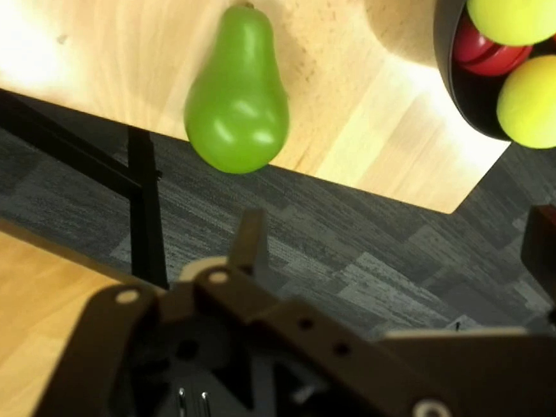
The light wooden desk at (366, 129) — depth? Looks like 35.8 centimeters.
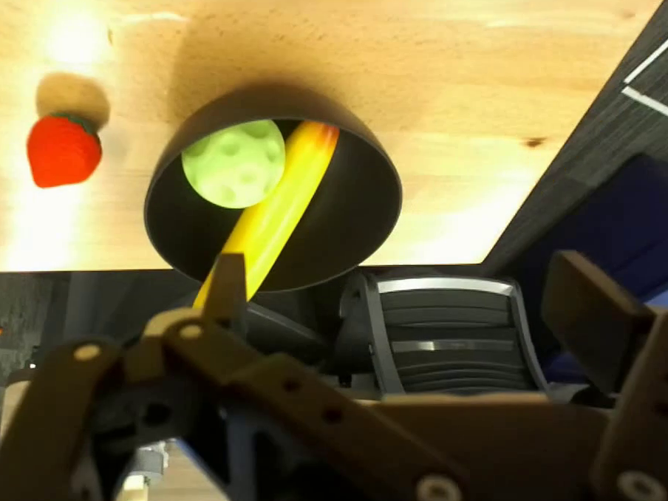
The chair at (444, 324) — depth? Looks like 137.9 centimeters.
